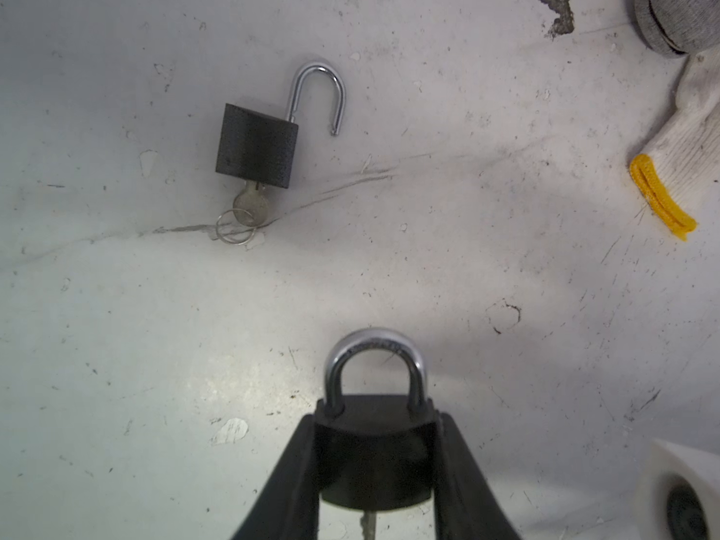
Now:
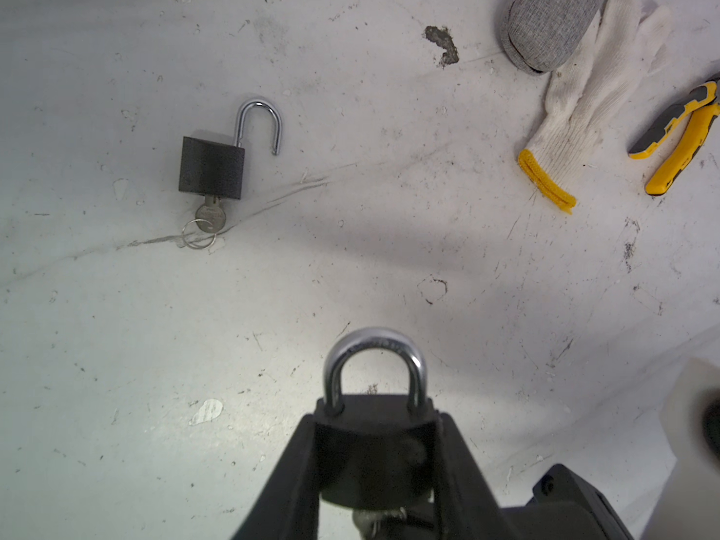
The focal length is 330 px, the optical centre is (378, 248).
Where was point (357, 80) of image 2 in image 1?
[443, 46]
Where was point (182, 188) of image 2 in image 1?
[219, 169]
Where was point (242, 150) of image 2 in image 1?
[294, 127]
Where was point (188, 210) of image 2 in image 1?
[225, 196]
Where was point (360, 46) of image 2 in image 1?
[451, 1]
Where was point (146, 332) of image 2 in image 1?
[168, 336]
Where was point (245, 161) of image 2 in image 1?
[298, 140]
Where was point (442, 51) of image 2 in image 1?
[554, 16]
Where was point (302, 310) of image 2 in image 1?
[348, 326]
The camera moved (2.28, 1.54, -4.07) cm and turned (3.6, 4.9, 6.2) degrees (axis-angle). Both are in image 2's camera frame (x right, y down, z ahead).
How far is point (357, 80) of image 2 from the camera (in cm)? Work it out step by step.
In image 1: (443, 46)
Lens distortion: small, but non-square pixels can throw off triangulation
Estimated depth ≈ 22.2 cm
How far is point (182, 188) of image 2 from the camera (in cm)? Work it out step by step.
In image 1: (219, 169)
Lens distortion: small
With the camera's turn undone = (219, 169) rotated by (-3.6, -4.9, -6.2) degrees = (178, 207)
Shift in y = 207 - 188 = 19 px
Pixels from centre = 207 - 248 = -41 px
Depth = (focal length * move down - pixels from centre * move ahead) / shift = (330 * 1.54 - (-41) * (-4.07)) / 19 = (508.2 - 166.87) / 19 = 341.33 / 19 = 18.0 cm
